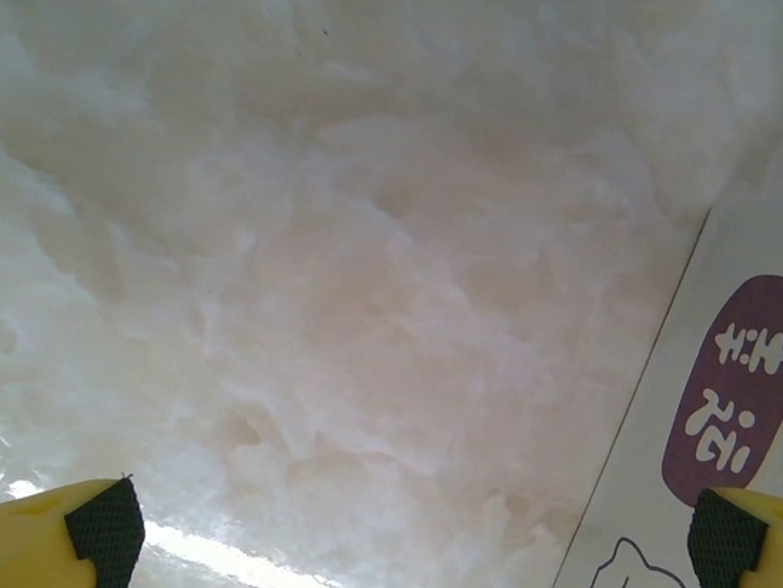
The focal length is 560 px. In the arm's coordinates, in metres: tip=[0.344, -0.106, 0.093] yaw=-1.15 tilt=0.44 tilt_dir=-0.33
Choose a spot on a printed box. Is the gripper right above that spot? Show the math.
Printed box: pixel (755, 398)
Where the gripper would land: (334, 386)
Offset right in the image ≈ 0.099 m
Offset up in the image ≈ 0.005 m, after correcting for the viewing angle (in raw pixels, the point is below the landing spot)
Image right, in the arm's axes = (cos(yaw), sin(yaw)) = (cos(-1.15), sin(-1.15)) = (0.408, -0.913)
Image up, in the arm's axes = (-sin(yaw), cos(yaw)) = (0.913, 0.408)
Move = offset right × image right + offset up × image up = 0.099 × (0.408, -0.913) + 0.005 × (0.913, 0.408) = (0.045, -0.088) m
New position = tip + move = (0.344, -0.106) + (0.045, -0.088) = (0.389, -0.194) m
Distance to move = √(0.045² + (-0.088)²) = 0.099 m
Lined up (within 0.02 m)? 0.099 ≥ 0.02, so no
